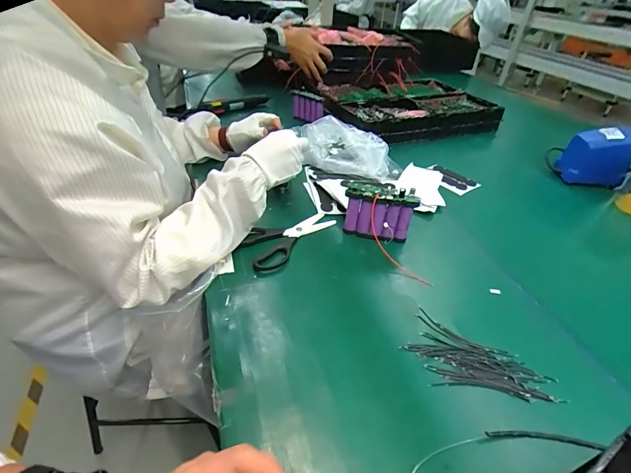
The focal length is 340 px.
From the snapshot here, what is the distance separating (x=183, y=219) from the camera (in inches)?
20.26

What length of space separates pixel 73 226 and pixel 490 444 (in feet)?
1.730

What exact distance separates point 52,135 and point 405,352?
475 mm

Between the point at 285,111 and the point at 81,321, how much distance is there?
741 mm

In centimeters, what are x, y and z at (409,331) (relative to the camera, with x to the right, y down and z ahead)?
(12.3, 12.6, 44.6)

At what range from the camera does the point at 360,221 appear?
0.597 m

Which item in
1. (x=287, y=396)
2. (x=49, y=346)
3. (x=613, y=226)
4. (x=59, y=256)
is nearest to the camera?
(x=287, y=396)

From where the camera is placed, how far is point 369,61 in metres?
1.095

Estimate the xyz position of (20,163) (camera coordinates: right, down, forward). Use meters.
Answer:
(-0.330, -0.080, 0.388)

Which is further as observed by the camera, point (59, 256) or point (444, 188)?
point (444, 188)

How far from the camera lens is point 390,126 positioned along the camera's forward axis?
0.886m

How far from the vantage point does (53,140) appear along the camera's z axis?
384mm

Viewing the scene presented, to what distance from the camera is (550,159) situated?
2.771 feet

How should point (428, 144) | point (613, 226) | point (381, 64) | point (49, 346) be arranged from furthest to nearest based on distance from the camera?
1. point (381, 64)
2. point (428, 144)
3. point (613, 226)
4. point (49, 346)

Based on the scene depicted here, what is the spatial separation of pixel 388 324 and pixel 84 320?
521 mm

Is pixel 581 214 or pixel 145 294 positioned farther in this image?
pixel 581 214

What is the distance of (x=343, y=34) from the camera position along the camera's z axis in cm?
122.2

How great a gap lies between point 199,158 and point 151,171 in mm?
328

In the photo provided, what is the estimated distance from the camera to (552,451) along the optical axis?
34.1 cm

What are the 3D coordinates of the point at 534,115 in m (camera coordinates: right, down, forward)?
(1.085, -0.591, 1.774)

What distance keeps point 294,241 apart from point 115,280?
0.270 meters

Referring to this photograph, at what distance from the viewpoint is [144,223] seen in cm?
47.1

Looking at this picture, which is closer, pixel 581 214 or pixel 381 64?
pixel 581 214
